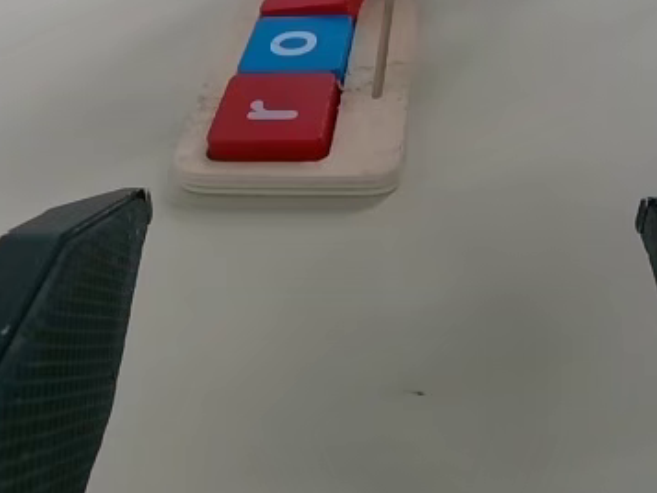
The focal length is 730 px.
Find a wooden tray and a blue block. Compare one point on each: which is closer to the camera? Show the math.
Wooden tray: at (363, 164), depth ≈ 19.4 cm
Blue block: at (289, 45), depth ≈ 23.2 cm
Comparison: 19.4 < 23.2
Answer: wooden tray
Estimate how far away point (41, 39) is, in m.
0.27
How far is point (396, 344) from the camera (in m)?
0.15
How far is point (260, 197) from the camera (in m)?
0.20
